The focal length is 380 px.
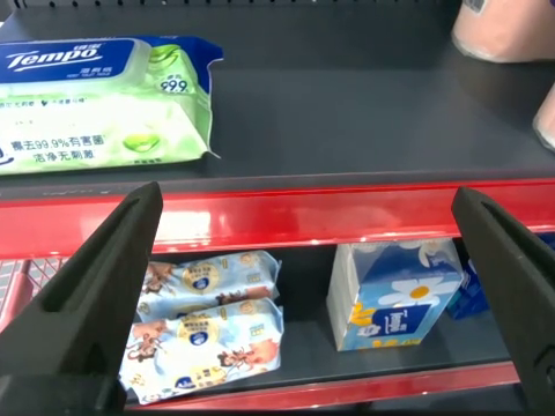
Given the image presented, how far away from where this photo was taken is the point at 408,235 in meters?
0.267

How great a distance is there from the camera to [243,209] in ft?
0.834

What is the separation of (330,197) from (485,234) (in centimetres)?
15.2

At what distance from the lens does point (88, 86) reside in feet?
0.742

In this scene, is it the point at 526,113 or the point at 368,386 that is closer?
the point at 526,113

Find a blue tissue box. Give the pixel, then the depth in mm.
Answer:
(392,294), 481 mm

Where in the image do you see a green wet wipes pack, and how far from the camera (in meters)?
(64, 104), 0.220 meters

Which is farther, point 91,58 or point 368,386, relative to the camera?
point 368,386

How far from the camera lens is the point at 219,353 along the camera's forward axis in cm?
51.0

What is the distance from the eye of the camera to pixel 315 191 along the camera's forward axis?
254 mm

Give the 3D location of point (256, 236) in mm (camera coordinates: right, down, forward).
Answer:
(-15, 19, 262)

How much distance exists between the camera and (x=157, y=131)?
23.1 cm

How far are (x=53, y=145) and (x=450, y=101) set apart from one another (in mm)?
303

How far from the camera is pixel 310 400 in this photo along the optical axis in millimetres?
583

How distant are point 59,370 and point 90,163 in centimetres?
20.0

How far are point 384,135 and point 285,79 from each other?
10.9 centimetres

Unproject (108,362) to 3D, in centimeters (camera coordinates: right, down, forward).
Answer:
(-3.8, 3.5, 8.6)

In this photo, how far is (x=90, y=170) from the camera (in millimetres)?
252

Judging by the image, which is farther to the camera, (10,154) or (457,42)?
(457,42)
